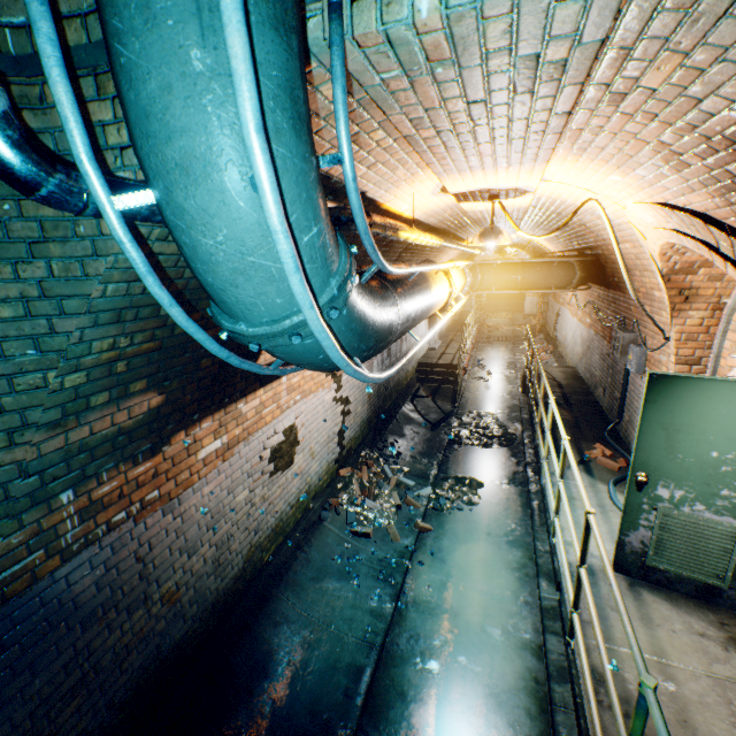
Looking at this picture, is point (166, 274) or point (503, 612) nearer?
point (166, 274)

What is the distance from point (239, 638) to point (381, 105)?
462 centimetres

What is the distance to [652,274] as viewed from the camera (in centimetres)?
457

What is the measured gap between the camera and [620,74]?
154 cm

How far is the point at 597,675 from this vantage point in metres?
2.83

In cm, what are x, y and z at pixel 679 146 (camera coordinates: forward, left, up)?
(201, -170, 121)

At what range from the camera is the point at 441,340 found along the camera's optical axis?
14.4 meters

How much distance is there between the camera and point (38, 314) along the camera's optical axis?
1.86 metres

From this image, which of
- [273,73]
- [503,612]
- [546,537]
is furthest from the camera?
[546,537]

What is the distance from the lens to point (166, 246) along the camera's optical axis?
2033 millimetres

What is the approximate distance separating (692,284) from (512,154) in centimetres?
289

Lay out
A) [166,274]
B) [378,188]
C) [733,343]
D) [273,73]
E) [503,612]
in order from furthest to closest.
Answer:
1. [503,612]
2. [733,343]
3. [378,188]
4. [166,274]
5. [273,73]

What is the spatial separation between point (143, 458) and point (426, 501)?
477 centimetres

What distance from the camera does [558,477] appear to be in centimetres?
406

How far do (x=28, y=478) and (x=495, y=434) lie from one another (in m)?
8.24

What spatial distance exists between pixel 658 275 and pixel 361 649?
5.08 metres

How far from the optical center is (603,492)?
5.01 m

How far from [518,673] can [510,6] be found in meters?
5.10

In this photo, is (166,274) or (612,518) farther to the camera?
(612,518)

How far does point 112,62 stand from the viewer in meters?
0.86

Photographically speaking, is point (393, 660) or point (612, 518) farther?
point (612, 518)

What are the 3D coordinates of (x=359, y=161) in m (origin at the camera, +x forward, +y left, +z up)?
(2.46, 0.06, 1.38)

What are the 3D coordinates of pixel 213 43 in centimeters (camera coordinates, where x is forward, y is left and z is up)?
(78, 33, 69)
